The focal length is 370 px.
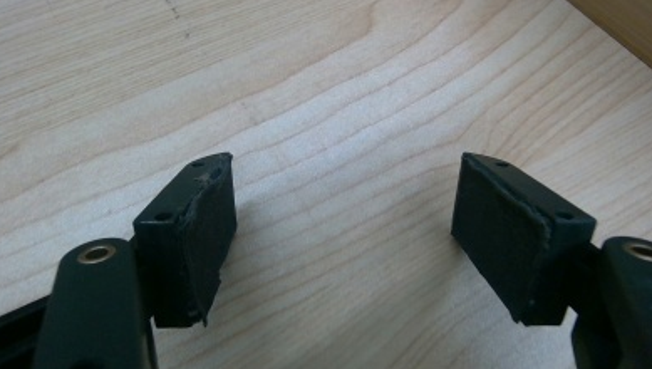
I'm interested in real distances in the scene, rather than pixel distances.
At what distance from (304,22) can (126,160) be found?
81 millimetres

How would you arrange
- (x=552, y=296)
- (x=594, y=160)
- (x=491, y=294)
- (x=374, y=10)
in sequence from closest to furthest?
(x=552, y=296) → (x=491, y=294) → (x=594, y=160) → (x=374, y=10)

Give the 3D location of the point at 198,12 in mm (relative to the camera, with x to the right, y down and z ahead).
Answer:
(-49, -66, 139)

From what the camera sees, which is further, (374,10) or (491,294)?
(374,10)

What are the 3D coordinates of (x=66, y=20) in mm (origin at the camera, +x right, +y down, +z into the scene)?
(-97, -61, 134)

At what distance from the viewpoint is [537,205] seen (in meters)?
0.069

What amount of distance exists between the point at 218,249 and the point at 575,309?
0.073m

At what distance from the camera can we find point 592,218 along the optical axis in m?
0.064

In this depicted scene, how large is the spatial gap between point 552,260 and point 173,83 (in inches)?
4.74

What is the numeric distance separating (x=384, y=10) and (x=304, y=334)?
0.122m

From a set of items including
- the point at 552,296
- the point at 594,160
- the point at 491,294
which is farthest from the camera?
the point at 594,160

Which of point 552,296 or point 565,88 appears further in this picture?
point 565,88

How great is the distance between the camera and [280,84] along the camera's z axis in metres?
0.126

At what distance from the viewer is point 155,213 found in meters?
0.065

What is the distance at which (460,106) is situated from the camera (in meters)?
0.126

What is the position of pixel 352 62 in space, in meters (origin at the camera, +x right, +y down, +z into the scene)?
(0.010, -0.044, 0.132)

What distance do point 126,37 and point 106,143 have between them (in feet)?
0.147

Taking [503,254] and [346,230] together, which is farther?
[346,230]

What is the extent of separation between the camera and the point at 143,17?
5.36 inches

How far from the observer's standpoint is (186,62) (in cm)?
12.8

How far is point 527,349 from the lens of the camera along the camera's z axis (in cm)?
9.4

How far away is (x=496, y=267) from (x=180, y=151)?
3.70 inches

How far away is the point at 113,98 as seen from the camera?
0.395 feet
